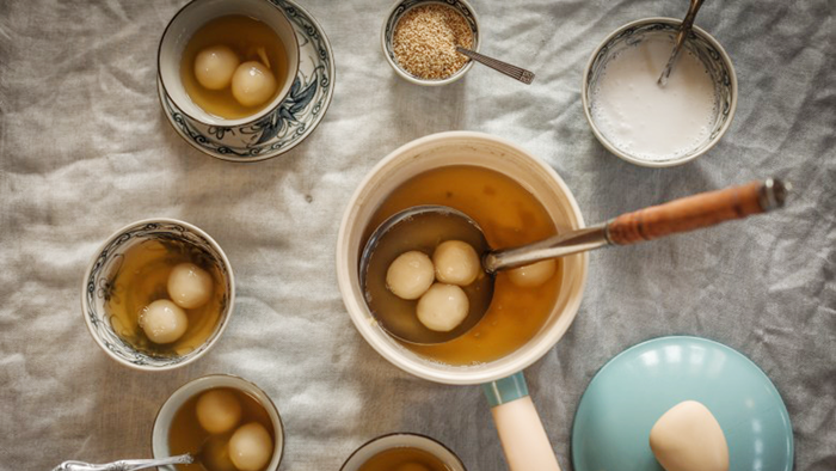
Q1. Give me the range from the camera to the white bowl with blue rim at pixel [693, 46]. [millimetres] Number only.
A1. 956

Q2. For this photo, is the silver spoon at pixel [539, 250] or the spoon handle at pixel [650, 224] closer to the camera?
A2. spoon handle

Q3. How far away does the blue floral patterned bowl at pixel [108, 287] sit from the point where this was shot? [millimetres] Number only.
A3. 900

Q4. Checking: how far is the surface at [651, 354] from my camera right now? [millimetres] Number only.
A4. 925

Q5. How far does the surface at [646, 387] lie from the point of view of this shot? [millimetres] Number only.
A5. 915

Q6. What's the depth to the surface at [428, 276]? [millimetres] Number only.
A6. 863

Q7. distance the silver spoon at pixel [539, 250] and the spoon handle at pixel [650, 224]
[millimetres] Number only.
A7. 132

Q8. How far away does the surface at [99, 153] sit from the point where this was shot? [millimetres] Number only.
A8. 953

